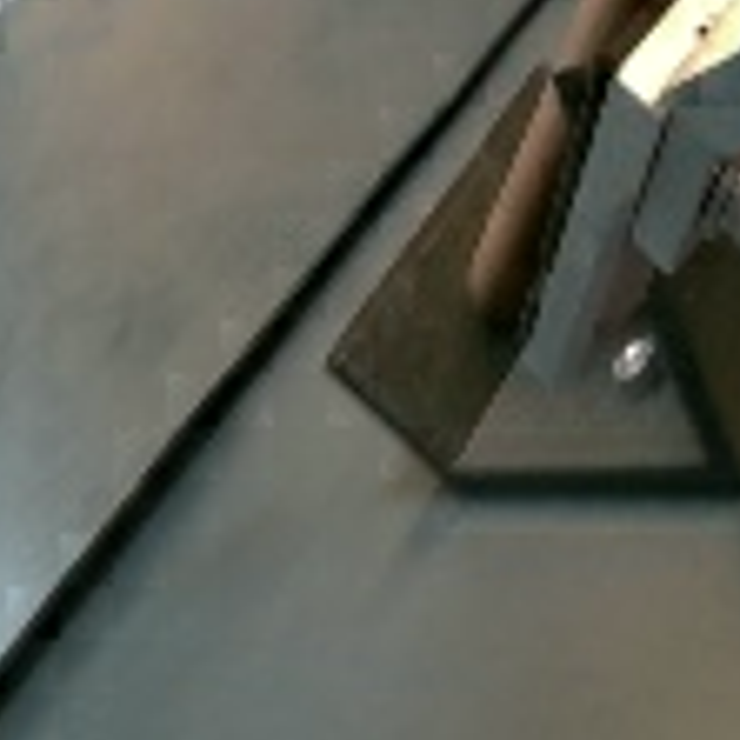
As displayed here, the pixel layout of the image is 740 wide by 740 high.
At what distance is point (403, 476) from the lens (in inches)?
11.72

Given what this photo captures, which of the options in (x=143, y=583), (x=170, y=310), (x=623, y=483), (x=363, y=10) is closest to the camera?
(x=623, y=483)

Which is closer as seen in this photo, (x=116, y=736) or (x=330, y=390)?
(x=116, y=736)

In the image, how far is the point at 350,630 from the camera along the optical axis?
0.857 feet

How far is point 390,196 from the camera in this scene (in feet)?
1.53

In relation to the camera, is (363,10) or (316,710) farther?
(363,10)

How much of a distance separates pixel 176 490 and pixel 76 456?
38 millimetres

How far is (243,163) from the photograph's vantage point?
0.46 meters

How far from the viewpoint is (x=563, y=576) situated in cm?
23.1

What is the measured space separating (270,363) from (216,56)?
13.8 centimetres

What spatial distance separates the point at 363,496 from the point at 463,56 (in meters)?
0.26

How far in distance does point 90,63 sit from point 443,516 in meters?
0.29

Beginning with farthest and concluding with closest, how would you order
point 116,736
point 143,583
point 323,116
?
1. point 323,116
2. point 143,583
3. point 116,736

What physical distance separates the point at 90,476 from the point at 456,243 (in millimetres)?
157

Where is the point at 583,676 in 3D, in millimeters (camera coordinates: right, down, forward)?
(40, 44, 208)

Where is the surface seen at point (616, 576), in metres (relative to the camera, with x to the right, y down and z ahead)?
(0.049, 0.031, 0.222)

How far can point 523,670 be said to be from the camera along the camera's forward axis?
0.22 metres

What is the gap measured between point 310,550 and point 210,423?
0.385 ft

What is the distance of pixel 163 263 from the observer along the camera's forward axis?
42.6 cm

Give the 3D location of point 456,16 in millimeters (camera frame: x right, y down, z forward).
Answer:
(43, -133, 524)

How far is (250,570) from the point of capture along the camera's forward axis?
0.31 meters

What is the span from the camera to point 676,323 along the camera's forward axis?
0.21 meters
